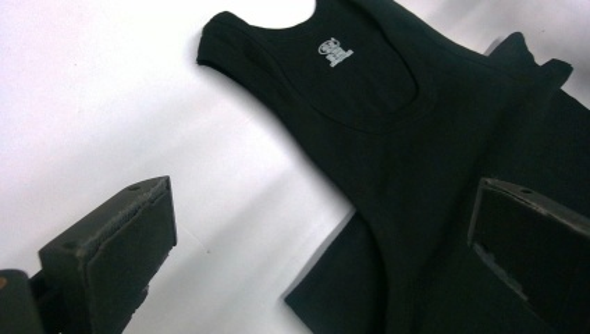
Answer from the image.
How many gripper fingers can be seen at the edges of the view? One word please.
Two
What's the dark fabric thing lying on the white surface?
It's a black tank top.
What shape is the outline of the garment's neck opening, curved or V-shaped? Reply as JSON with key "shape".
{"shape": "curved"}
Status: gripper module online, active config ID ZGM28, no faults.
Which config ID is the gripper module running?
The gripper module is running config ID ZGM28.
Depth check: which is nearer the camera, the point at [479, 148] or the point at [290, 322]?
point at [290, 322]
